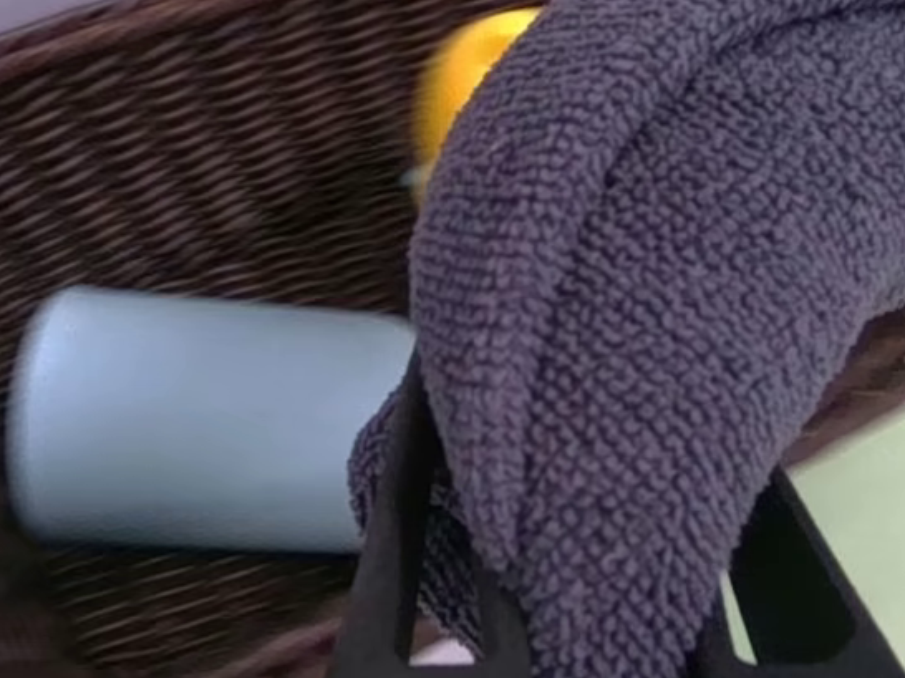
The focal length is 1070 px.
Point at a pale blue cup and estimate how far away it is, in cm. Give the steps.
Pixel: (189, 400)
Endpoints: (195, 547), (217, 301)
Size in pixels = sqrt((217 - 195)**2 + (547 - 301)**2) = 247 px
True size ~ 6.6 cm
Depth = focal length * true size / size in pixels = 1070 * 6.6 / 247 = 28.6 cm
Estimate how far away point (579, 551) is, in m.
0.09
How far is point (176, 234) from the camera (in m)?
0.36
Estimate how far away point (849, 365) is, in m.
0.27
